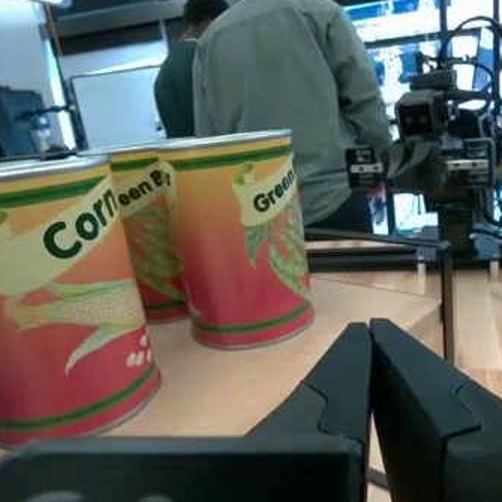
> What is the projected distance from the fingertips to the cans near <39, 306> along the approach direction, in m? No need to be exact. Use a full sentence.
In the gripper's forward direction, the gap from the tips to the cans near <39, 306> measures 0.05 m.
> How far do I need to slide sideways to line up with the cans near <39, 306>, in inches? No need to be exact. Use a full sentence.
The lateral offset of the cans near <39, 306> from the gripper fingertips is 4 in left.
